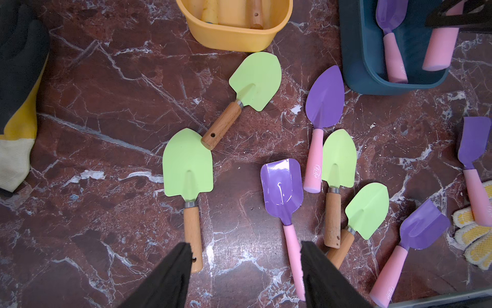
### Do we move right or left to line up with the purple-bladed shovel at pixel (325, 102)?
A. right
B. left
A. right

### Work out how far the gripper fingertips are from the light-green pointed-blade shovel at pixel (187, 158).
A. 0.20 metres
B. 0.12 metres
A. 0.20 metres

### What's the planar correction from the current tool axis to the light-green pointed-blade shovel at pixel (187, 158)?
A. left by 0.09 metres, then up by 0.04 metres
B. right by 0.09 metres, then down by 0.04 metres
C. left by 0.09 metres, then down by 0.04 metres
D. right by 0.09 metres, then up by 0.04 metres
C. left by 0.09 metres, then down by 0.04 metres

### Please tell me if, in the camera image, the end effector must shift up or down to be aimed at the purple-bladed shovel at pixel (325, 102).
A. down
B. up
B. up

